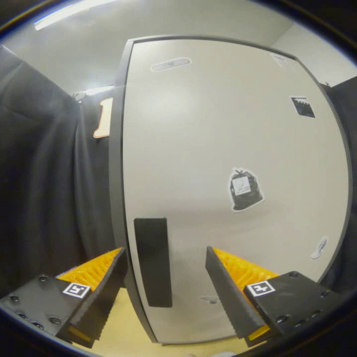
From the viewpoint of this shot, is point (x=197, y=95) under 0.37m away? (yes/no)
Yes.

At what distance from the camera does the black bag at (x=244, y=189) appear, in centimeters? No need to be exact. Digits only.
16

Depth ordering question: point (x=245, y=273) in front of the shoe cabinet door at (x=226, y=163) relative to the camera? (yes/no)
Yes.

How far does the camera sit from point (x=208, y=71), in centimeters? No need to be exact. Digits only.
18

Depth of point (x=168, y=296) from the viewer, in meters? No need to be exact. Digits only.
0.14

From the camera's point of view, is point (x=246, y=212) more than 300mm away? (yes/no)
No.

